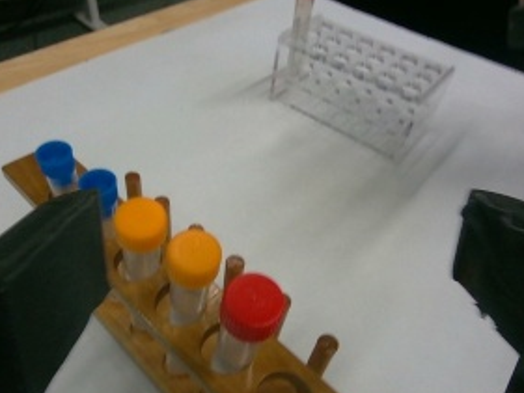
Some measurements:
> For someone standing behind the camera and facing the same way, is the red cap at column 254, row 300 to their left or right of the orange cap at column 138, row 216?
right
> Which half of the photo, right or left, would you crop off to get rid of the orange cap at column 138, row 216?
left
